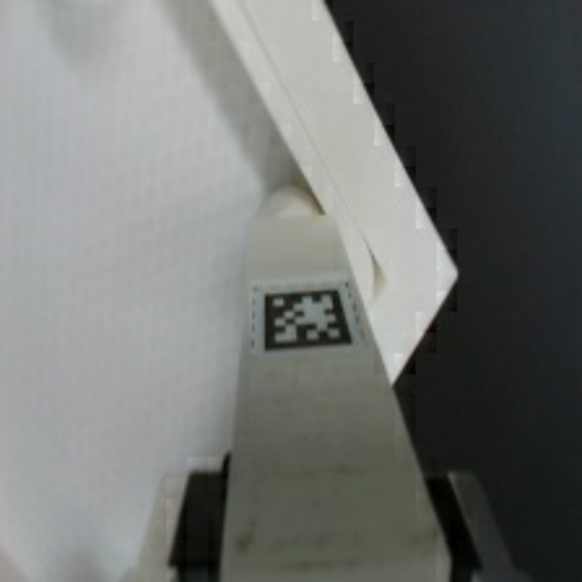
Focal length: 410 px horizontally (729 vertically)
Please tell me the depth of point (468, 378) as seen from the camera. ~20.1 cm.
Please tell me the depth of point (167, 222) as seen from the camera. ~17.6 cm.
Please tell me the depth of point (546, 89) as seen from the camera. ~17.9 cm.
